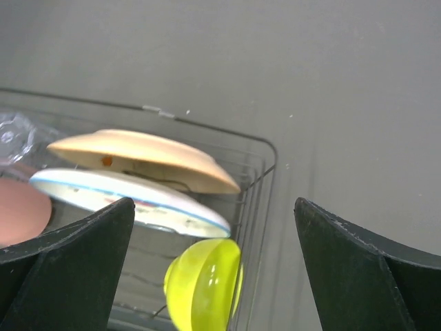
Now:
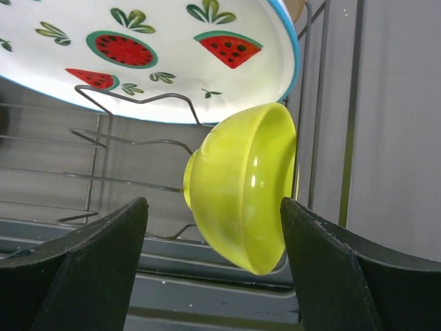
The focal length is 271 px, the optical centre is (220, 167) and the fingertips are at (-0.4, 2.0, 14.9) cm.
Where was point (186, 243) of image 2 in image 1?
[162, 319]
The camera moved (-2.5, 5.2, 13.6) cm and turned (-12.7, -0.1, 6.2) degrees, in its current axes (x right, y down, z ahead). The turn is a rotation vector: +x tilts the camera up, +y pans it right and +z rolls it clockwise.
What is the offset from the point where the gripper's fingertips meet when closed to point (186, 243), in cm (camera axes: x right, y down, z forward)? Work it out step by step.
Same point in image 1: (162, 319)
Lens distortion: small
Corrected for the turn = (162, 319) rotated by (12.7, 0.1, -6.2) degrees = (180, 252)
Parallax in y = 252 − 243 = 9 px, too small to triangulate
Estimated depth ≈ 25.8 cm
Right of the camera = (x − centre x) × depth ÷ focal length = (186 − 220) × 25.8 ÷ 271 = -3.2 cm
Down from the camera = (y − centre y) × depth ÷ focal length = (243 − 167) × 25.8 ÷ 271 = 7.2 cm
Offset = (right, down, depth) − fingertips = (-3.2, 7.2, 25.8) − (-0.4, 2.0, 14.9) = (-2.8, 5.2, 10.9) cm
Is that point where the fingertips would close? no
